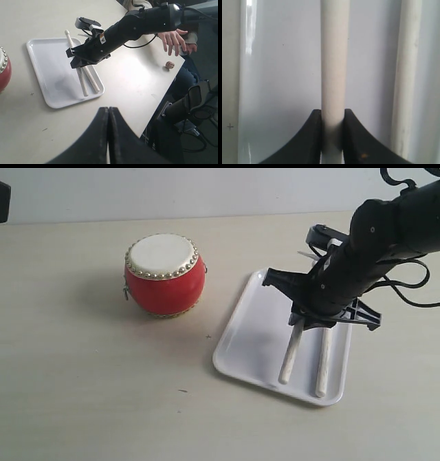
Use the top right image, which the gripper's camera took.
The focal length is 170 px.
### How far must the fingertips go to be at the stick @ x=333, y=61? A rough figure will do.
5 cm.

